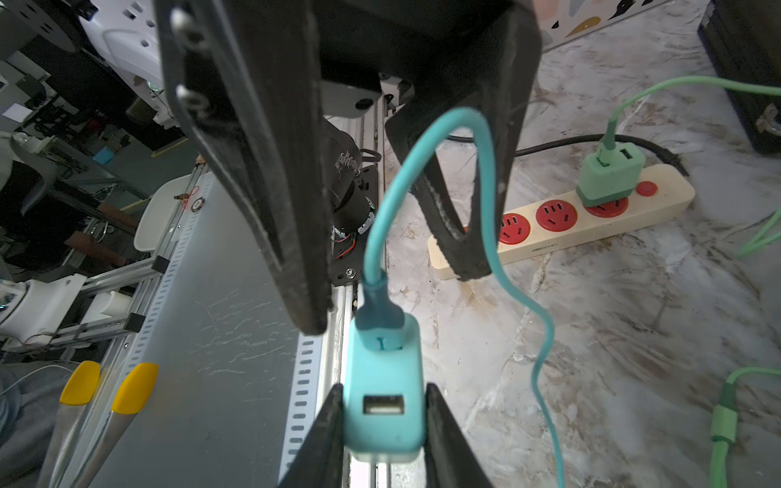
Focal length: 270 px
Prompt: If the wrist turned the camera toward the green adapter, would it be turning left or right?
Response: right

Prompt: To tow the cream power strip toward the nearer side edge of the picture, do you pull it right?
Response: yes

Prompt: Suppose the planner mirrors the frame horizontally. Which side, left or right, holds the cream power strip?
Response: left

